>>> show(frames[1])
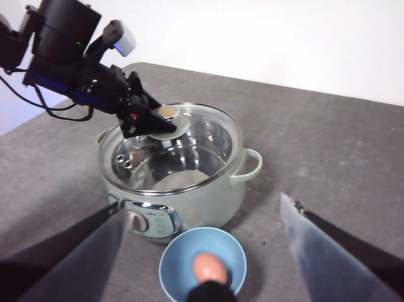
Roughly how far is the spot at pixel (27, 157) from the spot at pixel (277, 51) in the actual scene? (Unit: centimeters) about 70.4 centimetres
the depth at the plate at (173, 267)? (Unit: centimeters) about 41.9 centimetres
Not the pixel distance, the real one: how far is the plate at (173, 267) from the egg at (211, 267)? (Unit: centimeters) about 5.6 centimetres
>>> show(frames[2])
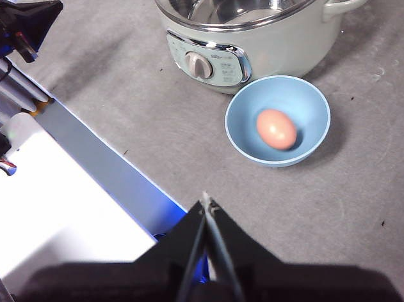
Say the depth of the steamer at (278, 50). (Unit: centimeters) about 32.8 centimetres
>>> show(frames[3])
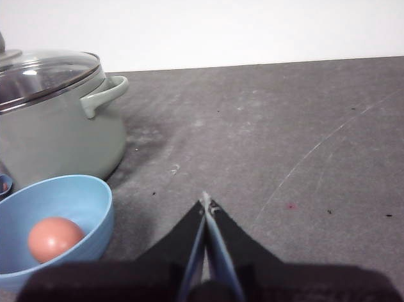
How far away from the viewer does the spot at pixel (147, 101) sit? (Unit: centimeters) about 61.9 centimetres
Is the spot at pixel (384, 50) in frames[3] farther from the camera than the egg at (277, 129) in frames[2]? yes
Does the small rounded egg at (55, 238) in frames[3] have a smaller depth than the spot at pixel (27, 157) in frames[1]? yes
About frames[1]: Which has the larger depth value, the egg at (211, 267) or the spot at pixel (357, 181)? the spot at pixel (357, 181)
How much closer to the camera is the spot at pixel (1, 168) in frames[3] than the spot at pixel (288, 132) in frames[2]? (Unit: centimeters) 7.0 centimetres
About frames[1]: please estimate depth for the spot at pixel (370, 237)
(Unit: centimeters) about 45.4 centimetres
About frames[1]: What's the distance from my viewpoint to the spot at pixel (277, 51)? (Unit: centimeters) about 80.5 centimetres
